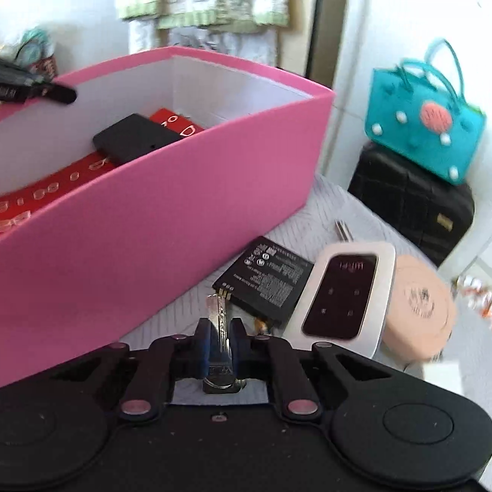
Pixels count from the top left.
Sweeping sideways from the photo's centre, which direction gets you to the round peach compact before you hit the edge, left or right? right
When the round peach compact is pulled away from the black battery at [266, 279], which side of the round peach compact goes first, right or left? right
